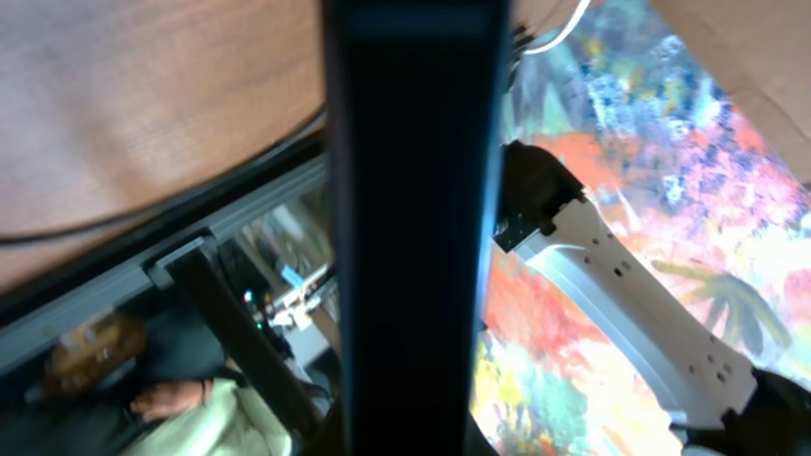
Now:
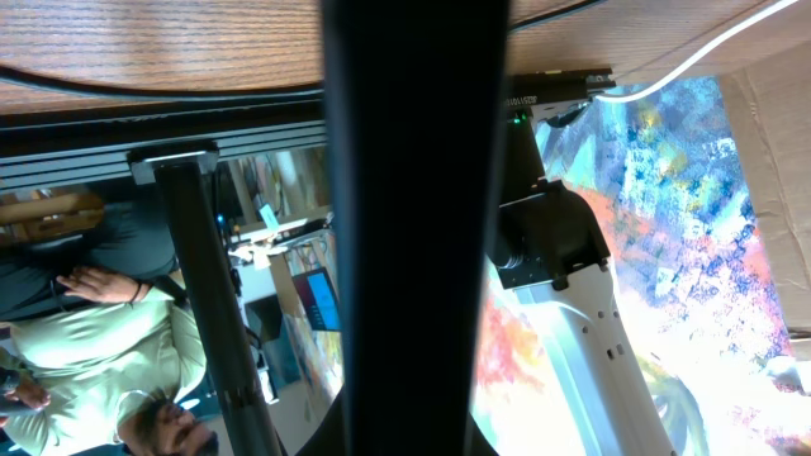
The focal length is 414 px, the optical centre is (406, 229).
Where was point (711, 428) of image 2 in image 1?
[777, 308]
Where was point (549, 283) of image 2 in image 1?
[538, 231]
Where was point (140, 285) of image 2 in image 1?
[203, 382]
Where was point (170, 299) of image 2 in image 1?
[233, 385]
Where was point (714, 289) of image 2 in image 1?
[720, 176]
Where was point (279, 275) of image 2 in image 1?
[325, 327]
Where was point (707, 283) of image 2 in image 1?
[712, 173]
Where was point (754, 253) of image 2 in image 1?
[743, 129]
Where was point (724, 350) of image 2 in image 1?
[755, 228]
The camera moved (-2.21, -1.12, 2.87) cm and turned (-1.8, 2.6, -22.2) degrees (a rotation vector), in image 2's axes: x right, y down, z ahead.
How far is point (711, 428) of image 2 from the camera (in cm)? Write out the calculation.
Match in image 1: (777, 308)
Lens distortion: small
Corrected for the turn = (777, 308) rotated by (1.8, -2.6, 22.2) degrees = (690, 417)
Disparity in x = 690 - 711 = -21 px
Pixels from centre = 690 - 406 = 284 px
Depth = (focal length · move right - pixels from centre · move ahead) / disparity = (414 · (-2.21) - 284 · 2.87) / (-21) = (-914.94 - 815.08) / (-21) = -1730.02 / (-21) = 82.4 cm
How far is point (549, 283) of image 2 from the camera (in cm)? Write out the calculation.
Match in image 1: (538, 231)
Lens distortion: small
Corrected for the turn = (538, 231) rotated by (1.8, -2.6, 22.2) degrees = (510, 264)
Disparity in x = 510 - 549 = -39 px
Pixels from centre = 510 - 406 = 104 px
Depth = (focal length · move right - pixels from centre · move ahead) / disparity = (414 · (-2.21) - 104 · 2.87) / (-39) = (-914.94 - 298.48) / (-39) = -1213.42 / (-39) = 31.1 cm
